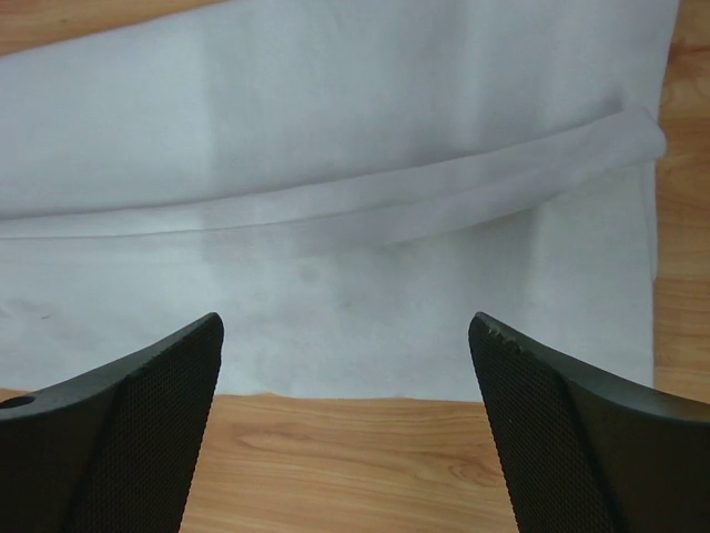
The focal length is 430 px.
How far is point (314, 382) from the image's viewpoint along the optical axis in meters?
0.232

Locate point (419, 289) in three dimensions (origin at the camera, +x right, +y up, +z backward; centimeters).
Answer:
(3.3, -1.2, -20.7)

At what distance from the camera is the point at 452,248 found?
19.9cm

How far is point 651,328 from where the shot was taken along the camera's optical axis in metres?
0.186

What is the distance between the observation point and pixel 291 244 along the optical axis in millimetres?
217

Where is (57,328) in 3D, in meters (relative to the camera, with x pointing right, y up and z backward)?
(-0.187, -0.041, -0.271)

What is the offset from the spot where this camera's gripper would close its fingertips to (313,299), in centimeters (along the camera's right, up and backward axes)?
(-1.8, 0.3, -7.2)

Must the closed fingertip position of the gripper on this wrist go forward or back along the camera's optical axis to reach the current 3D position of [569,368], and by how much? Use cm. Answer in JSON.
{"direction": "back", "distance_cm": 5.7}

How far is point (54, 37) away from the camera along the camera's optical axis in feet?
0.743

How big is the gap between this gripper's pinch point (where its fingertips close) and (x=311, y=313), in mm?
77

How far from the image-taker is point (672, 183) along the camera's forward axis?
172 millimetres

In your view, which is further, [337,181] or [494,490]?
[494,490]

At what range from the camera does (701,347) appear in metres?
0.184

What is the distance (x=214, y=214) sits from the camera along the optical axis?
0.223 metres

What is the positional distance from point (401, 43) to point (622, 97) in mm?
92

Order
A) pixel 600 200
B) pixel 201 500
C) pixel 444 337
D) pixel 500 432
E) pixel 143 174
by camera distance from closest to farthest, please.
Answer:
pixel 500 432
pixel 600 200
pixel 444 337
pixel 143 174
pixel 201 500

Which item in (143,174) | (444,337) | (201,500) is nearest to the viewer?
(444,337)

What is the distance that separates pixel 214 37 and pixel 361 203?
10.7cm

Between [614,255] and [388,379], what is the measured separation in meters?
0.119

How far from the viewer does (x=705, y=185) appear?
169mm

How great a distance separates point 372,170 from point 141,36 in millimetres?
136

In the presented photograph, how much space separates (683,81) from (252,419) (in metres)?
0.262

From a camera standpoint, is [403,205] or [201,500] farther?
[201,500]

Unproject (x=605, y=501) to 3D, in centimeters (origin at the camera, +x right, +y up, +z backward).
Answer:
(4.3, -4.0, -7.1)

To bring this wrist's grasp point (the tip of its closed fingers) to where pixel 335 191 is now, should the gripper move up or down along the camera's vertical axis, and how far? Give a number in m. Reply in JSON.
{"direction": "up", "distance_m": 0.055}
